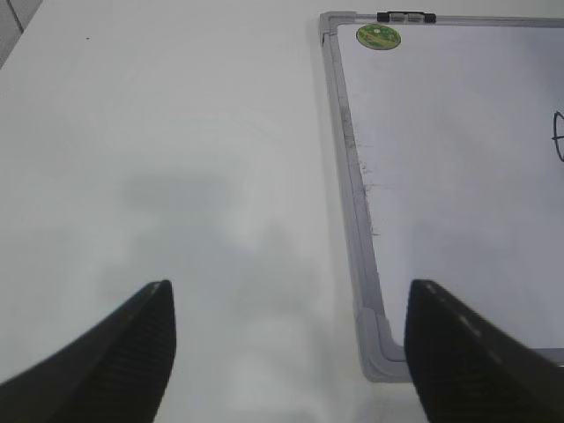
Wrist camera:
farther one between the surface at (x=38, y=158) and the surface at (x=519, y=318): the surface at (x=38, y=158)
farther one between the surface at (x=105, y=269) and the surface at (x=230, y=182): the surface at (x=230, y=182)
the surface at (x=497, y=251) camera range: 14.1 inches
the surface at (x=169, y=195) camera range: 15.1 inches
